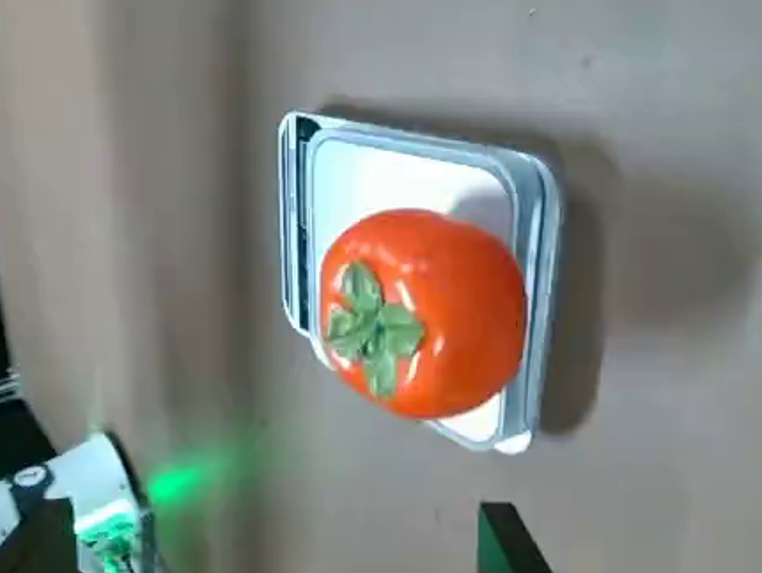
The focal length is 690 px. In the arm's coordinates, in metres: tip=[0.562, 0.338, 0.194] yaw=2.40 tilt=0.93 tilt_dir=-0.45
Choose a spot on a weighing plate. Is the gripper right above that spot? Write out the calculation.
Weighing plate: at (360, 181)
Where the gripper would land: (684, 303)
Offset right in the image ≈ -0.151 m
Offset up in the image ≈ 0.027 m
Image right, in the arm's axes = (cos(yaw), sin(yaw)) = (cos(2.40), sin(2.40)) = (-0.737, 0.675)
Image up, in the arm's axes = (-sin(yaw), cos(yaw)) = (-0.675, -0.737)
Move = offset right × image right + offset up × image up = -0.151 × (-0.737, 0.675) + 0.027 × (-0.675, -0.737) = (0.093, -0.122) m
New position = tip + move = (0.562, 0.338) + (0.093, -0.122) = (0.655, 0.216) m
Distance to move = √(0.093² + (-0.122)²) = 0.153 m
Lined up (within 0.02 m)? 0.153 ≥ 0.02, so no
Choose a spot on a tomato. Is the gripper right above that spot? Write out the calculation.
Tomato: at (454, 306)
Where the gripper would land: (684, 303)
Offset right in the image ≈ -0.040 m
Offset up in the image ≈ 0.010 m
Image right, in the arm's axes = (cos(yaw), sin(yaw)) = (cos(2.40), sin(2.40)) = (-0.737, 0.675)
Image up, in the arm's axes = (-sin(yaw), cos(yaw)) = (-0.675, -0.737)
Move = offset right × image right + offset up × image up = -0.040 × (-0.737, 0.675) + 0.010 × (-0.675, -0.737) = (0.023, -0.034) m
New position = tip + move = (0.562, 0.338) + (0.023, -0.034) = (0.585, 0.304) m
Distance to move = √(0.023² + (-0.034)²) = 0.041 m
Lined up (within 0.02 m)? 0.041 ≥ 0.02, so no
